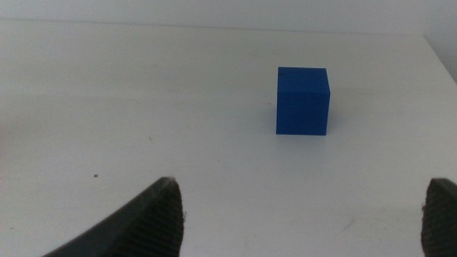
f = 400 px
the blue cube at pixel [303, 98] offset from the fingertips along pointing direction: 25.5 centimeters
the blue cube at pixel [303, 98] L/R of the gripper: Right
